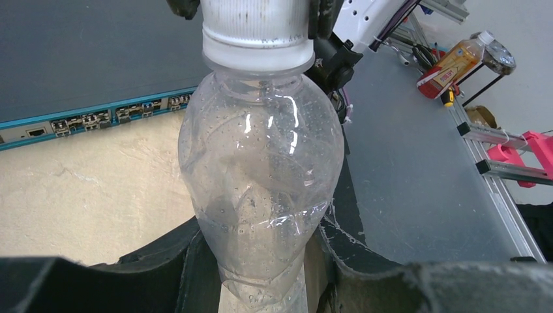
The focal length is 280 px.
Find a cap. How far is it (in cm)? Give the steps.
Pixel: (256, 42)
Edge pixels: (203, 35), (307, 35)
Size in the image = 307 - 203 = 104 px
Actual size: about 2.8 cm
Depth = focal length * actual size / size in the image = 280 * 2.8 / 104 = 7.5 cm
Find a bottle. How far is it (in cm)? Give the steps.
Pixel: (463, 57)
Edge pixels: (447, 53), (465, 73)
Size in the image = sqrt((465 - 447)^2 + (73 - 53)^2) = 27 px
Actual size: about 6.5 cm
Depth = focal length * actual size / size in the image = 280 * 6.5 / 27 = 67.4 cm
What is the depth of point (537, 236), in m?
0.631
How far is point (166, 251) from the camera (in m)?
0.080
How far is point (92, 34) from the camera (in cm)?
36.9
